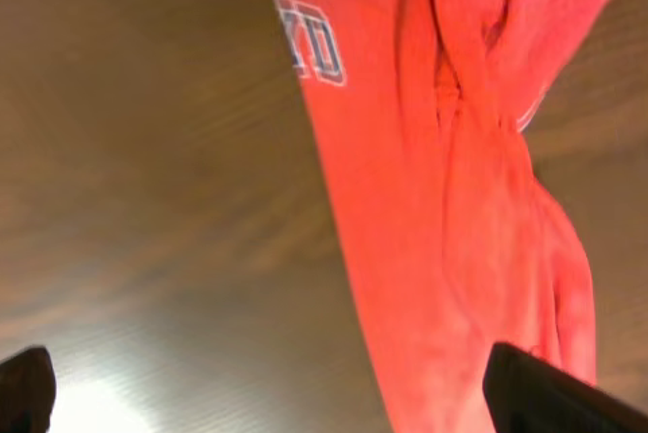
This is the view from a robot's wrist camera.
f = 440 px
### Need depth of the red fabric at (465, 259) from the camera. No need to be exact. Answer in a sentence.
The range from the camera to the red fabric is 313 millimeters.

### Estimate how far the red fabric sits to the left or right of the gripper tips. No need to be exact. Answer in a sentence.
Measured sideways from the fingers, the position of the red fabric is 142 millimeters to the right.

